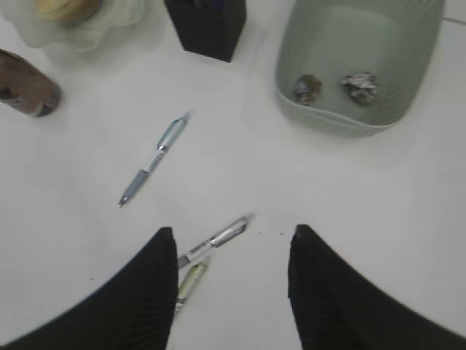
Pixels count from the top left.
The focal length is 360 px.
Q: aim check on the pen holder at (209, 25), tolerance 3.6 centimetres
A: no
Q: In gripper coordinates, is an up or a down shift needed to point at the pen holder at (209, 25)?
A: Shift up.
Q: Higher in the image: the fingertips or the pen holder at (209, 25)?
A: In the image, the pen holder at (209, 25) appears higher than the fingertips.
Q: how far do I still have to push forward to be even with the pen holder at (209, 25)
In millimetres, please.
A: The pen holder at (209, 25): 347 millimetres.
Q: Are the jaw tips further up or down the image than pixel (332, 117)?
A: The jaw tips are further down in the image.
